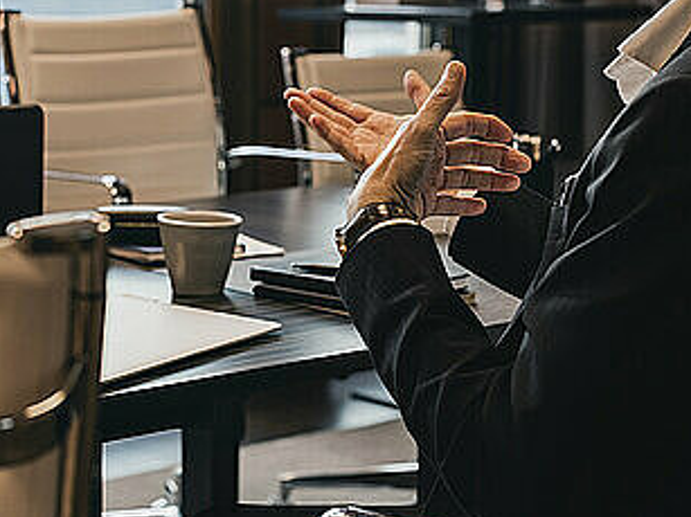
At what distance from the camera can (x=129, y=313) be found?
1.70 metres

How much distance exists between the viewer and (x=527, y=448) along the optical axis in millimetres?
1211

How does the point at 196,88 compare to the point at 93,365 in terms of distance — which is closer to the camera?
the point at 93,365

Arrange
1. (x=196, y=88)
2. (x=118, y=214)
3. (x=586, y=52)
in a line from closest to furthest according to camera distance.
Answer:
(x=118, y=214)
(x=196, y=88)
(x=586, y=52)

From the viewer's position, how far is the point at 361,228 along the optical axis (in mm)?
1385

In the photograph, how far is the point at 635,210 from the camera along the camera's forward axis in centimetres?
117

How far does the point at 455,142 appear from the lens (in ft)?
5.38

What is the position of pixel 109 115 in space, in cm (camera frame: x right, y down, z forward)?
(-50, -30, 336)

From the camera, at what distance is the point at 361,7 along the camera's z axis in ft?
15.0

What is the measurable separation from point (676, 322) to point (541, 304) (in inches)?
4.1

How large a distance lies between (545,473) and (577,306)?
5.2 inches

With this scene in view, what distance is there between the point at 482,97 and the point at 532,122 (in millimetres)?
940

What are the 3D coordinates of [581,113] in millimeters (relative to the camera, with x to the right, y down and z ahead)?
(762, -470, 5193)

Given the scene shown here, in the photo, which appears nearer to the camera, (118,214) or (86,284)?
(86,284)

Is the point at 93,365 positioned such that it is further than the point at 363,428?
No

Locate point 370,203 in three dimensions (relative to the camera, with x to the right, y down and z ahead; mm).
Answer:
(22, -48, 1403)

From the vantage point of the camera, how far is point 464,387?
1270 millimetres

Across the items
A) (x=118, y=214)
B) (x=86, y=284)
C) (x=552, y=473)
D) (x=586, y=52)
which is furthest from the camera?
(x=586, y=52)

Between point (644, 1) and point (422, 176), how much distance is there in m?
3.80

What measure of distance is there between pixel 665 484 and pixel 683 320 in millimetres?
139

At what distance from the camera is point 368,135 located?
1.63 m

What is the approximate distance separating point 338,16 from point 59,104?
4.51 ft

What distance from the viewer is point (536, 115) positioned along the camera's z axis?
5.23 meters
